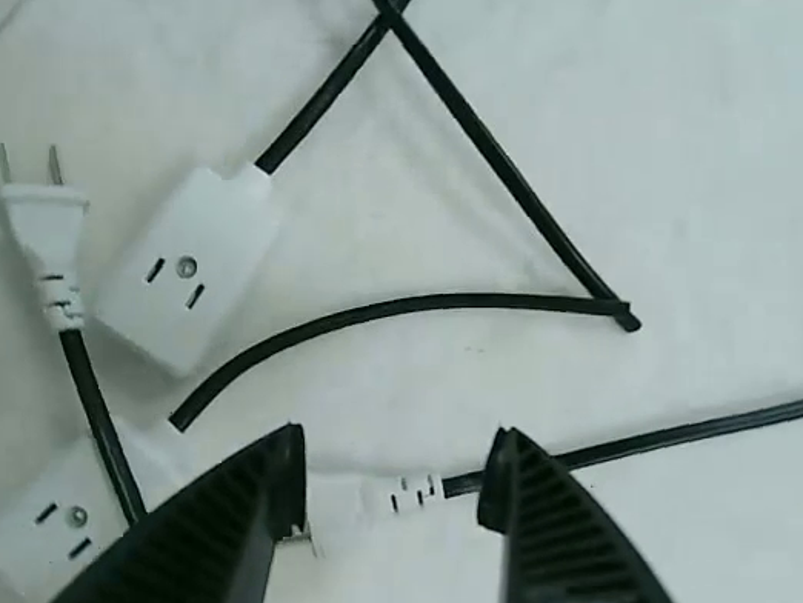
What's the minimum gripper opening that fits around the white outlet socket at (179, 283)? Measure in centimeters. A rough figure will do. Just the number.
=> 3
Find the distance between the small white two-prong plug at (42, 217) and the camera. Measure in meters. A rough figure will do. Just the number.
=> 0.18
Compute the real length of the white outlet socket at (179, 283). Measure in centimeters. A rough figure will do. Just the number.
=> 6
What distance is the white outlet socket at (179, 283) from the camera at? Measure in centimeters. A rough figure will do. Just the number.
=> 18
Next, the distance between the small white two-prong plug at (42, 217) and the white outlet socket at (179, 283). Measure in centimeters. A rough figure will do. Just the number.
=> 4
